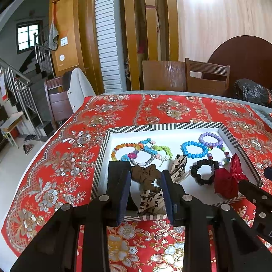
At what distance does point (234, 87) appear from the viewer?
2.198ft

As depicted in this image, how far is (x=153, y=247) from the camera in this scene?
0.466ft

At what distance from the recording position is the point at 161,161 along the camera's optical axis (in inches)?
10.86

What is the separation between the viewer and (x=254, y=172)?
176mm

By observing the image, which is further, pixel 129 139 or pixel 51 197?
pixel 129 139

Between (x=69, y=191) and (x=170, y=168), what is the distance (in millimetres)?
228

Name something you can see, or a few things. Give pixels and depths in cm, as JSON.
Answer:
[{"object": "leopard-print fabric bow", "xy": [150, 200], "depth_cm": 16.4}]

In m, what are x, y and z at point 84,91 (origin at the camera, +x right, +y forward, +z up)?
(-0.399, 0.892, 0.337)

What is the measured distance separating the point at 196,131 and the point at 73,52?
46.66 inches

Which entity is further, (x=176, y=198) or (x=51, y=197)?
(x=51, y=197)

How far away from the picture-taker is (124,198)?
0.085 m

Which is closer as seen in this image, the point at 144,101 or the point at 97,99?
the point at 144,101

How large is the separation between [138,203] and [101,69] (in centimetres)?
119.1

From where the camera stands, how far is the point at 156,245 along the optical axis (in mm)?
144

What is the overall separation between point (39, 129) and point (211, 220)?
2.459 m

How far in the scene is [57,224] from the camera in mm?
51

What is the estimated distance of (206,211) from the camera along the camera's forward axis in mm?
61

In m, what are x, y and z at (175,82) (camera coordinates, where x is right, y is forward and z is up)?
(0.311, 0.933, 0.429)
